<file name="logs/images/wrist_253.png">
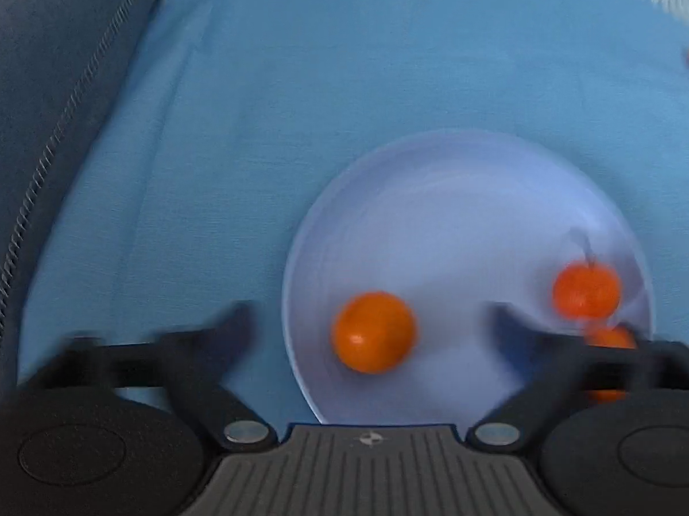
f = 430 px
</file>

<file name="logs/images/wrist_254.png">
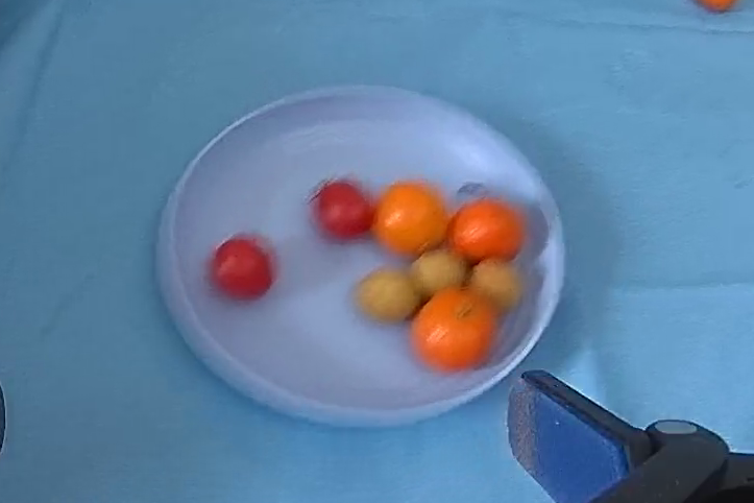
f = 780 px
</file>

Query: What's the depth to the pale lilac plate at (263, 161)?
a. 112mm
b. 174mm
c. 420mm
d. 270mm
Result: c
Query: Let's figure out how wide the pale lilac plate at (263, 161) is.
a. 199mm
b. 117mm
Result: a
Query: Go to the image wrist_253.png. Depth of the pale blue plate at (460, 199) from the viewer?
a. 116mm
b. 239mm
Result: b
